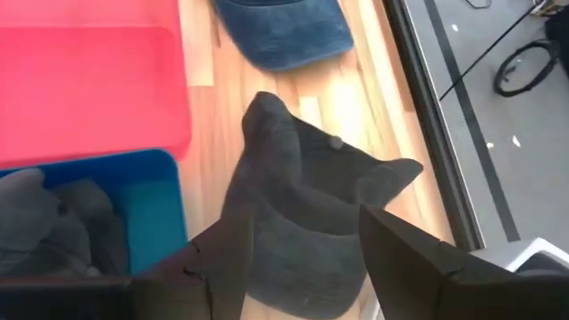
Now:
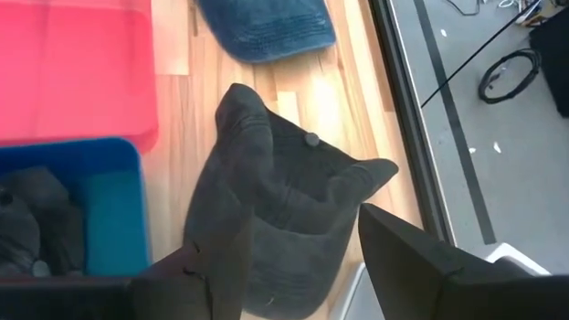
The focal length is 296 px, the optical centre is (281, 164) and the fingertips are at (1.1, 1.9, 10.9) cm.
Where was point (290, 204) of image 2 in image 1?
[319, 206]
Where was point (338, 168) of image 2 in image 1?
[364, 170]
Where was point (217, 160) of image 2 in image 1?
[247, 167]
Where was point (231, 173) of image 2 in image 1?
[261, 179]
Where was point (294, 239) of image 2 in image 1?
[325, 240]
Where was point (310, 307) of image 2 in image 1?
[342, 306]
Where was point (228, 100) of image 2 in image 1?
[255, 108]
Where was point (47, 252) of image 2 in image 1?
[96, 259]
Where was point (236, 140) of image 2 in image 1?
[264, 147]
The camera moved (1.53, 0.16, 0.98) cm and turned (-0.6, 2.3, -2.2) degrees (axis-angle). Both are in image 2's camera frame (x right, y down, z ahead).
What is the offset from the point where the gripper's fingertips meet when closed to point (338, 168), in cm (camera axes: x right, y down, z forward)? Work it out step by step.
Match in image 1: (364, 170)
Lens distortion: small
Corrected for the turn = (364, 170) rotated by (0.6, -2.3, 2.2) degrees = (351, 170)
Shift in x = 351 - 338 = 13 px
Pixels from centre = 351 - 281 = 70 px
Depth = (focal length * move right - pixels from centre * move ahead) / shift = (296 * 1.53 - 70 * 0.98) / 13 = (452.88 - 68.6) / 13 = 384.28 / 13 = 29.6 cm
Right of the camera = (x - centre x) * depth / focal length = (338 - 281) * 29.6 / 296 = 5.7 cm
Down from the camera = (y - centre y) * depth / focal length = (168 - 164) * 29.6 / 296 = 0.4 cm
Offset = (right, down, depth) - fingertips = (5.7, 0.4, 29.6) - (1.1, 1.9, 10.9) = (4.6, -1.5, 18.7) cm
Between the fingers? no
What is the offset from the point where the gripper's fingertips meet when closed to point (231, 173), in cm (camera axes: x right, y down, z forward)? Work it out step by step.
Match in image 1: (261, 179)
Lens distortion: small
Corrected for the turn = (261, 179) rotated by (0.6, -2.3, 2.2) degrees = (249, 175)
Shift in x = 249 - 231 = 18 px
Pixels from centre = 249 - 281 = -32 px
Depth = (focal length * move right - pixels from centre * move ahead) / shift = (296 * 1.53 - (-32) * 0.98) / 18 = (452.88 - (-31.36)) / 18 = 484.24 / 18 = 26.9 cm
Right of the camera = (x - centre x) * depth / focal length = (231 - 281) * 26.9 / 296 = -4.5 cm
Down from the camera = (y - centre y) * depth / focal length = (173 - 164) * 26.9 / 296 = 0.8 cm
Offset = (right, down, depth) - fingertips = (-4.5, 0.8, 26.9) - (1.1, 1.9, 10.9) = (-5.6, -1.1, 16.0) cm
Between the fingers? no
